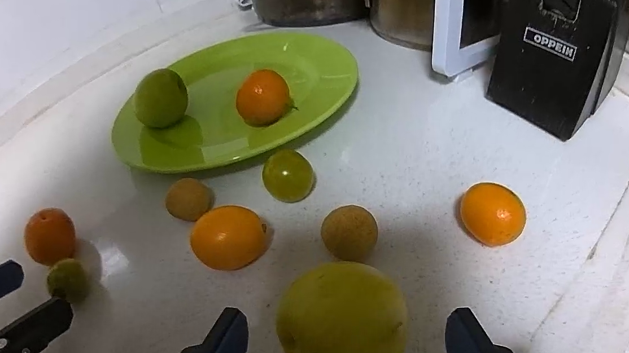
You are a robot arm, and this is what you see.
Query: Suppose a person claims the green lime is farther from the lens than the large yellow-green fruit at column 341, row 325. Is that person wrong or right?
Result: right
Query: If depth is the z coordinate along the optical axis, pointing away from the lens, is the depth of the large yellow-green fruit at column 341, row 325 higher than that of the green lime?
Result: no
